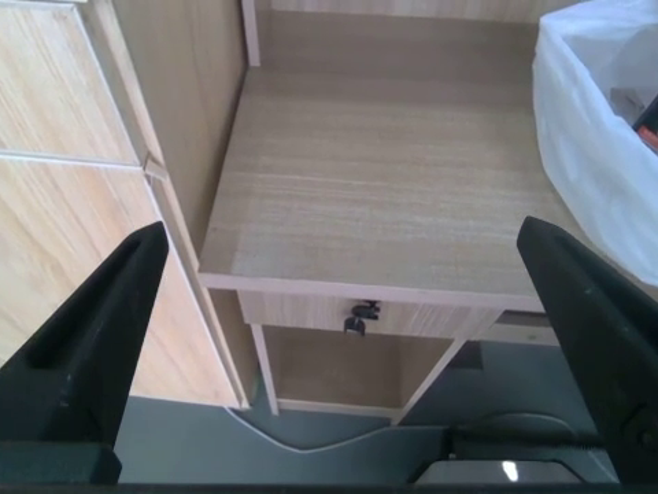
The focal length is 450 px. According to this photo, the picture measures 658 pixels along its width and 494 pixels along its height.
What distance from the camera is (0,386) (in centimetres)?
7.3

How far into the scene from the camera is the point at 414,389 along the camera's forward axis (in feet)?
2.612

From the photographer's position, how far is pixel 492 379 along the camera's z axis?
109.1cm

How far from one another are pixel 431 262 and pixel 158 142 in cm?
26.4

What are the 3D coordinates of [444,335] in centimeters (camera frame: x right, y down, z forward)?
(13.6, 10.5, 53.9)

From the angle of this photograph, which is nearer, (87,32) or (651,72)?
(87,32)

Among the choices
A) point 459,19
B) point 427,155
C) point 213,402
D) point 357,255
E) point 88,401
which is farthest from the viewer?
point 213,402

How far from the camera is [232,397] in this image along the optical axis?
34.32 inches

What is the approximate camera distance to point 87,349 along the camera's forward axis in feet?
0.268

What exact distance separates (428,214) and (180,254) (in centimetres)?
25.1

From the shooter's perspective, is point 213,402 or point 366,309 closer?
point 366,309

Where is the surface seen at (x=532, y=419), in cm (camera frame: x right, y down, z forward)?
(46.2, 39.2, 104.9)

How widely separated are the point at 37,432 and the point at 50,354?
0.020 metres

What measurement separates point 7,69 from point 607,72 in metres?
0.608

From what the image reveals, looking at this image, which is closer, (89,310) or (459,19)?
(89,310)

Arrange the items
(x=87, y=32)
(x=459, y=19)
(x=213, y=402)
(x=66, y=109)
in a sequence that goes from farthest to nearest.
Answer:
1. (x=213, y=402)
2. (x=459, y=19)
3. (x=66, y=109)
4. (x=87, y=32)

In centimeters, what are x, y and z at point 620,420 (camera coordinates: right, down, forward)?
(5.7, 3.4, 9.1)

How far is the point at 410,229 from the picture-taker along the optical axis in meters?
0.454

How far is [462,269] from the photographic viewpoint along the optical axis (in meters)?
0.432

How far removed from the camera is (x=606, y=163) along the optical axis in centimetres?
40.9

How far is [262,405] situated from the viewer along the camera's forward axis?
1.014m

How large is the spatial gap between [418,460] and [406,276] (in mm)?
720

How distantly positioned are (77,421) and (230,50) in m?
0.517
